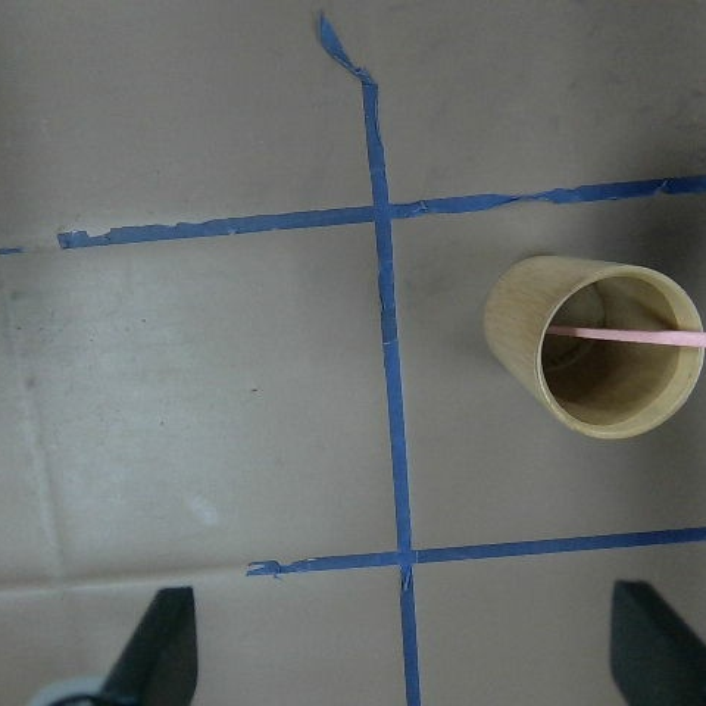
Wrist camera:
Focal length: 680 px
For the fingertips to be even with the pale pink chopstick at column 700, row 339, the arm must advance 15.9 centimetres.
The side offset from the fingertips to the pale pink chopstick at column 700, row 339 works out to 15.0 centimetres right.
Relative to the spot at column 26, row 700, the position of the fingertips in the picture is higher.
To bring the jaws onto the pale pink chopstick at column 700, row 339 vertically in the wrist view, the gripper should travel 5.1 centimetres up.
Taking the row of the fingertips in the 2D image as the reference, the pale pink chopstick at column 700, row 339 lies above it.
